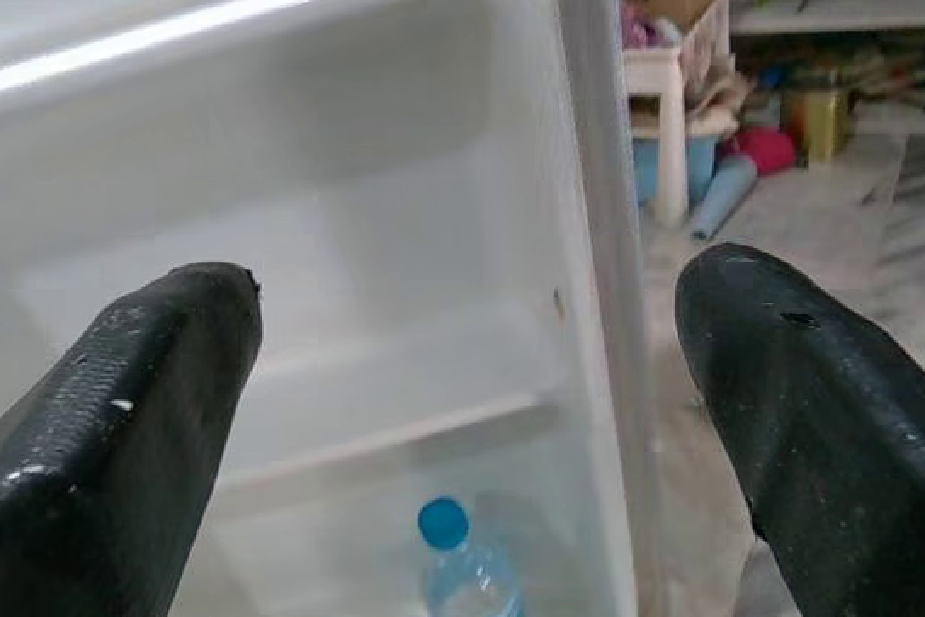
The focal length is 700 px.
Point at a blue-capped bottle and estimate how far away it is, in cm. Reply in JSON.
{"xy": [473, 597], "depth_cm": 46.9}
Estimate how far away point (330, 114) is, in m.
0.32
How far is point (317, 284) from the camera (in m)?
0.37
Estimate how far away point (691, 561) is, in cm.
90.7
